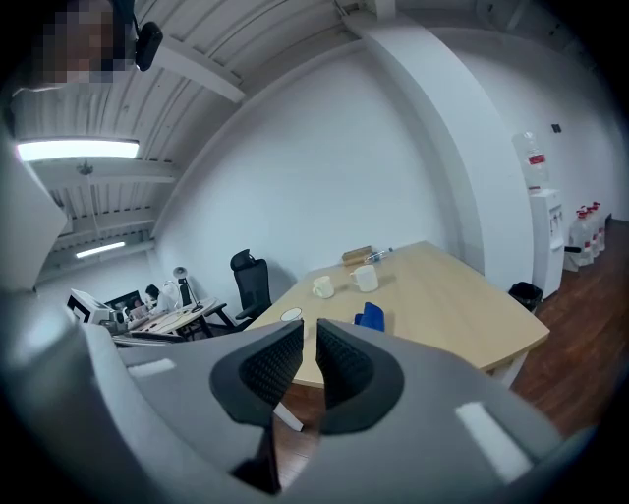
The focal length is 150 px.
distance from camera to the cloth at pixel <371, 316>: 14.3 in
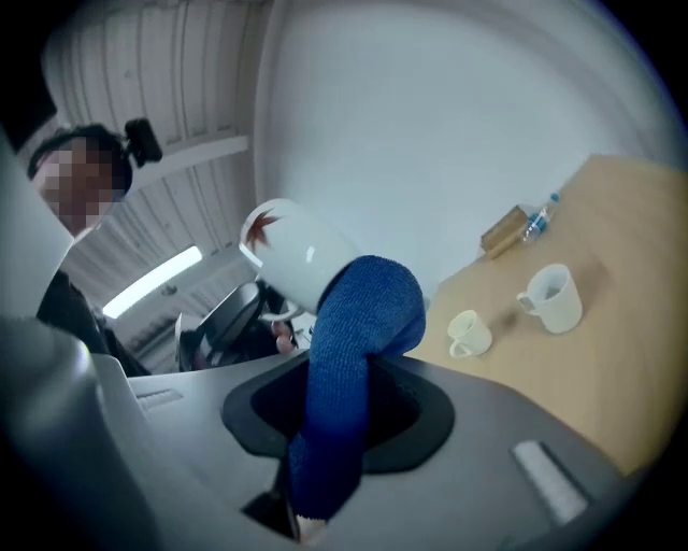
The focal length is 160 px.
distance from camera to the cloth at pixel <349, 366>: 2.9 in
